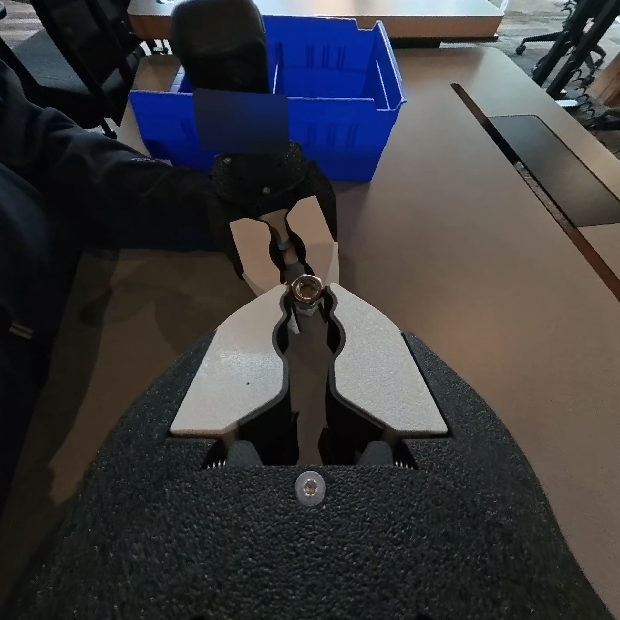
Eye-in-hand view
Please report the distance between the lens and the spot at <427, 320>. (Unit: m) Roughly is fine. The depth is 0.27 meters.
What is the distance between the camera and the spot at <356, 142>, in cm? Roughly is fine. Depth: 31 centimeters.
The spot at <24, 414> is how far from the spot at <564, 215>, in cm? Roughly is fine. They're about 62 centimeters apart.
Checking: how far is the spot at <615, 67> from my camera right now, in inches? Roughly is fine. Roughly 72 inches.
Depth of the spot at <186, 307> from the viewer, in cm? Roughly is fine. Roughly 27 centimeters.
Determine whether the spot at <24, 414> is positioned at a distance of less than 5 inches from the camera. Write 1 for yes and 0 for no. 0
